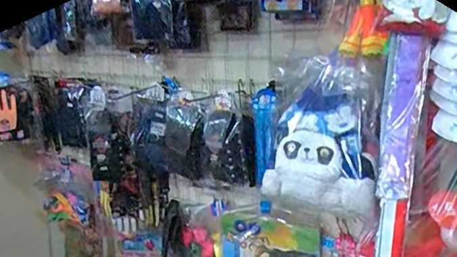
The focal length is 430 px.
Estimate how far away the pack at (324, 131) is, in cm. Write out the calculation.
Edge pixels: (329, 63), (330, 213)
Real span ≈ 27.4 cm
Span in the image = √((330 - 329)² + (213 - 63)²) = 150 px
Distance = focal length × real span / span in the image = 430 × 27.4 / 150 = 78.5 cm
